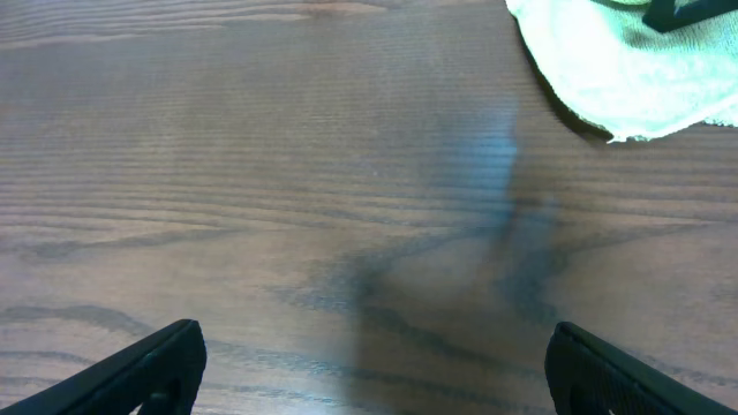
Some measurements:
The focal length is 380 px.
(1) Work out where to send the fingers, relative to themselves, to reach the cloth at pixel (644, 81). [cm]
Solution: To get to the cloth at pixel (644, 81): 17 cm to the right, 4 cm up and 17 cm forward.
